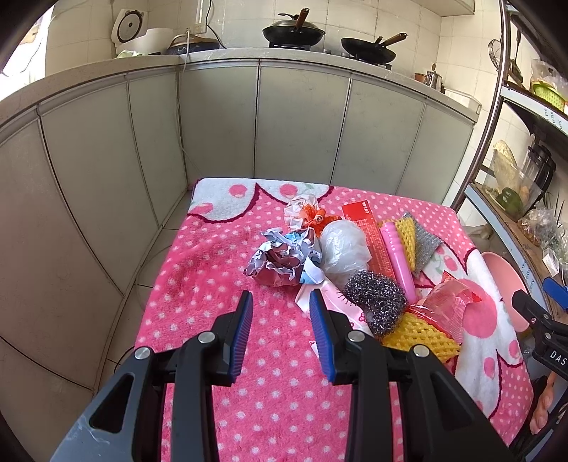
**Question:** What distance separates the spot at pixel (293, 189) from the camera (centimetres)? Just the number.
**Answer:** 34.8

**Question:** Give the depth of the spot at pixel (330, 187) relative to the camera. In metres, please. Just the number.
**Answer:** 0.360

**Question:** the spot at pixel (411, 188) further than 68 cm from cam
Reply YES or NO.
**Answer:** YES

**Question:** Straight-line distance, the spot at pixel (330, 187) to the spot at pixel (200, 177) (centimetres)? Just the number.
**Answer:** 94.6

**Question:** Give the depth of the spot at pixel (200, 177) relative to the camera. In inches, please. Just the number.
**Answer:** 43.2

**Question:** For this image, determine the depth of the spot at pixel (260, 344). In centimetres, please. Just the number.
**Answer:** 18.3

